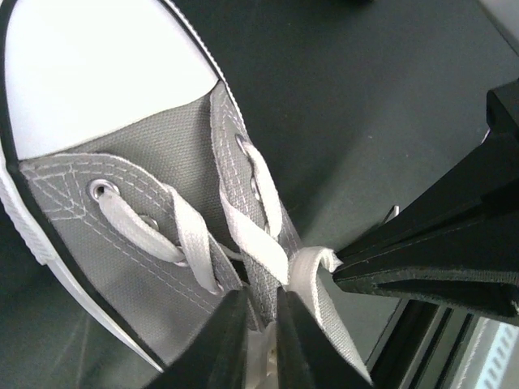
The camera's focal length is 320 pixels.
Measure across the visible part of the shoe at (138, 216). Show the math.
Real size ~ 8.1 cm
Endpoints: (51, 270), (253, 146)
Apparent size = sqrt((253 - 51)**2 + (270 - 146)**2) = 237 px
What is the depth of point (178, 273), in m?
0.11
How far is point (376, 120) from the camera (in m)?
0.22
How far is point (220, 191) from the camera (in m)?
0.10
